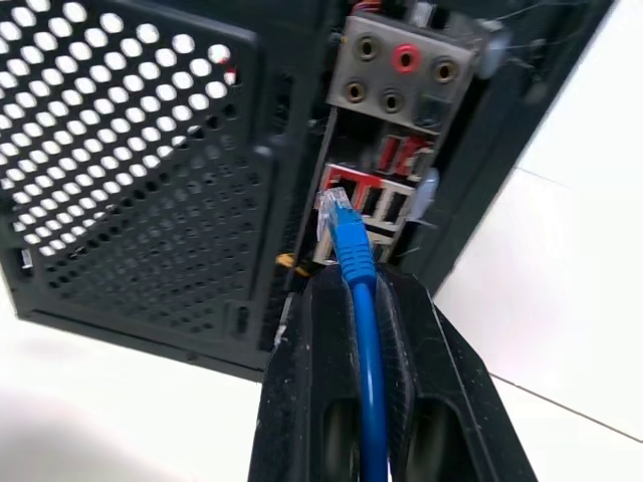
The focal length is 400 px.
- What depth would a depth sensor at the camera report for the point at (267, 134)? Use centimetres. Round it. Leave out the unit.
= 13
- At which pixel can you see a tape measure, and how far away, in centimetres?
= Not in this picture
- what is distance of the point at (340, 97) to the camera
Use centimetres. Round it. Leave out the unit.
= 12
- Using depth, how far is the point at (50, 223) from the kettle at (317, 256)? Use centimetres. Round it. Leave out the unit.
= Kettle not visible
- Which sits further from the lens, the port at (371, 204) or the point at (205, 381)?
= point at (205, 381)
